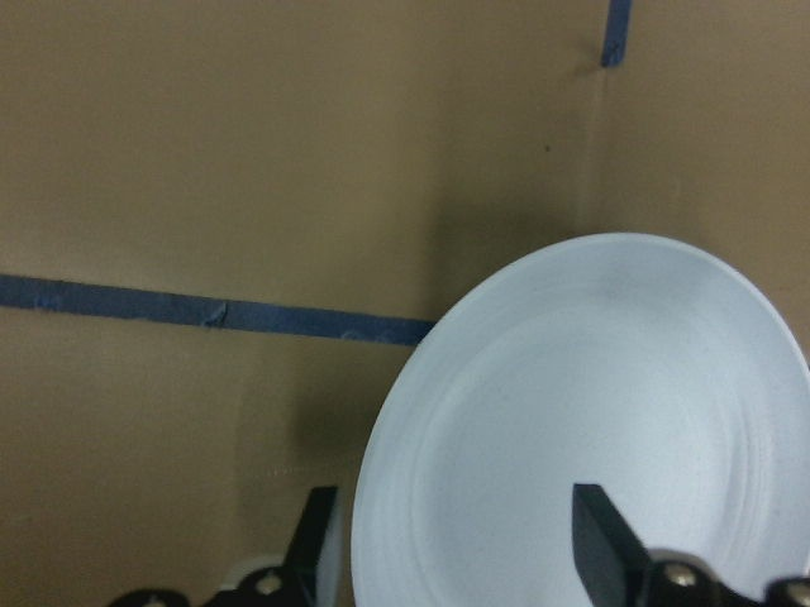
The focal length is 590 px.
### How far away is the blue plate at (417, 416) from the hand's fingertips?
0.054 m away.

